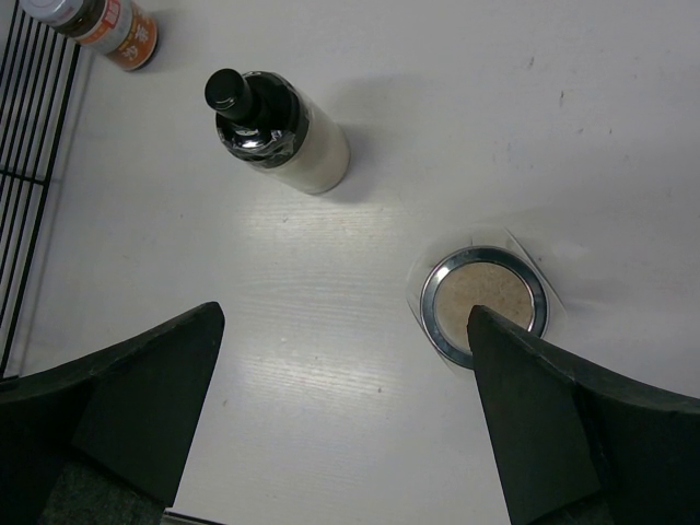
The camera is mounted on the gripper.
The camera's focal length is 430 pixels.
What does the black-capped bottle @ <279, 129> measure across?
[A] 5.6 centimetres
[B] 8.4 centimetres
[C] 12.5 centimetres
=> A
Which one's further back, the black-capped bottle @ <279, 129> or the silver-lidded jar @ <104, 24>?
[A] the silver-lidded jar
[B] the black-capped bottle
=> A
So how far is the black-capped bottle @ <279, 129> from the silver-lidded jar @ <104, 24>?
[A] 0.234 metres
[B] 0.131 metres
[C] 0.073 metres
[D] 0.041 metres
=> A
